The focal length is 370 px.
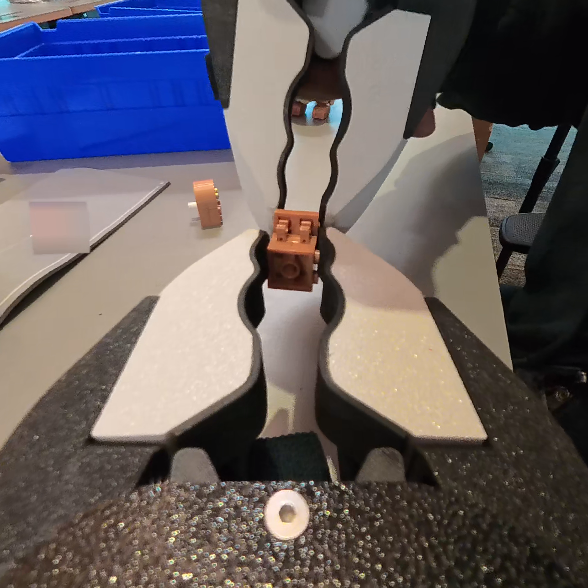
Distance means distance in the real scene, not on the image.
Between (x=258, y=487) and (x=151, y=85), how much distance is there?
388 millimetres

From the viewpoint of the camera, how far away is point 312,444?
0.586 feet

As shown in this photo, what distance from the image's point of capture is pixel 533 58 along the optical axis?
9.68 inches

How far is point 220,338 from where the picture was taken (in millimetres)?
82

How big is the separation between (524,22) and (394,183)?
0.482 feet

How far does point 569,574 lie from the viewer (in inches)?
1.98

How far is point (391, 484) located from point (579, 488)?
2.9 cm

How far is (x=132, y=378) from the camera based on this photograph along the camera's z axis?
74 mm

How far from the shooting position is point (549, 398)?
22.4 cm

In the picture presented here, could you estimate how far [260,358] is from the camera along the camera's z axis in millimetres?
78

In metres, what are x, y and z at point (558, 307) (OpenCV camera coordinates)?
(0.169, 0.007, 0.237)

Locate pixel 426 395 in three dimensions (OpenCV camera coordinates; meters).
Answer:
(0.025, 0.019, 0.071)

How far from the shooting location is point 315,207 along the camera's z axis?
31.8cm

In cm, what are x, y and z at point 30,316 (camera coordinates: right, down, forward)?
(-17.0, 1.3, 23.8)

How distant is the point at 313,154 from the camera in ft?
1.273
